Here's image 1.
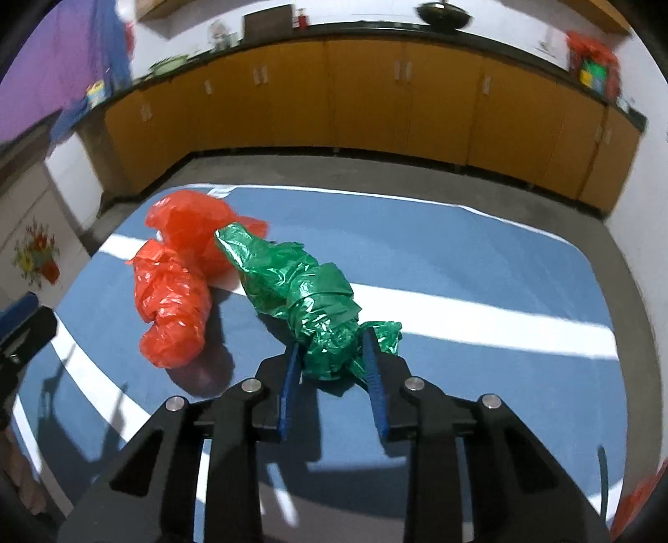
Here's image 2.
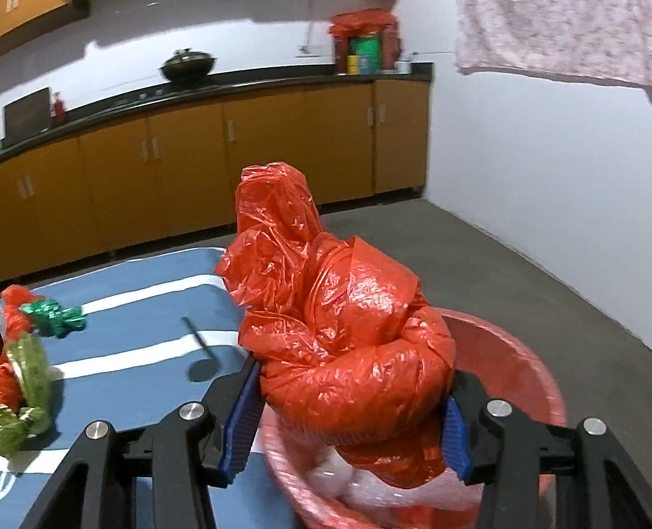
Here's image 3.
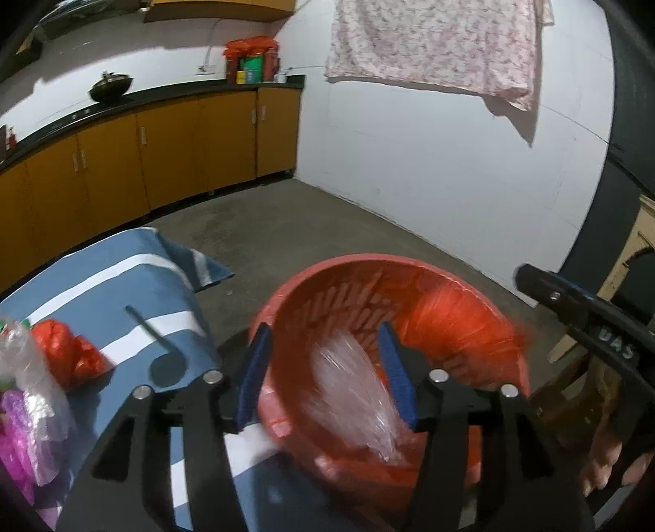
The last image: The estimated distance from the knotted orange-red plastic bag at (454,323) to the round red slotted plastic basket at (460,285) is 2.1 inches.
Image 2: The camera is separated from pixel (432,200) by 79.1 inches.
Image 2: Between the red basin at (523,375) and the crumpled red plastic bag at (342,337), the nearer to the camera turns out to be the crumpled red plastic bag.
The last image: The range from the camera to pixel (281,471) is 4.7 inches.
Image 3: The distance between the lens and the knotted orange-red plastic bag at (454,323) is 11.7 inches.
